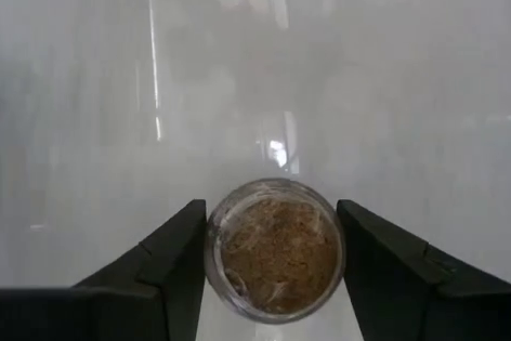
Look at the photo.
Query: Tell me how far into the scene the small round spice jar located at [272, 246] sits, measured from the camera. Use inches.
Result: It's roughly 3.4in from the lens.
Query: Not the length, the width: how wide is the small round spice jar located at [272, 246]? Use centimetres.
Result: Best guess: 3.6cm.
